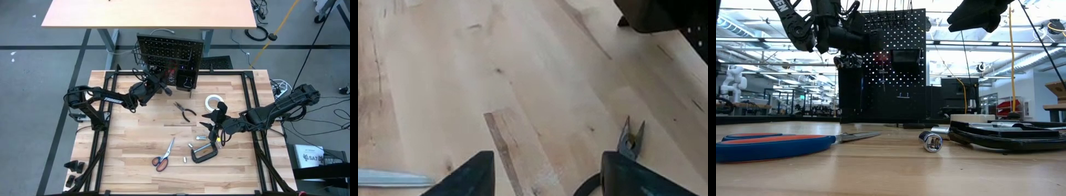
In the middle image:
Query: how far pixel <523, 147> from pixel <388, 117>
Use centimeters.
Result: 15.0cm.
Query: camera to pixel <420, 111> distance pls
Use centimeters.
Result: 38.7cm.
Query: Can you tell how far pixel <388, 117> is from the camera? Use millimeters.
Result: 378mm.
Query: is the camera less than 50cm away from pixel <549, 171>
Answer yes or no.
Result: Yes.
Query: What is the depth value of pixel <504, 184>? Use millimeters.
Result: 334mm.
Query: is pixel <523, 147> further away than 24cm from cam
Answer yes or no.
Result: Yes.
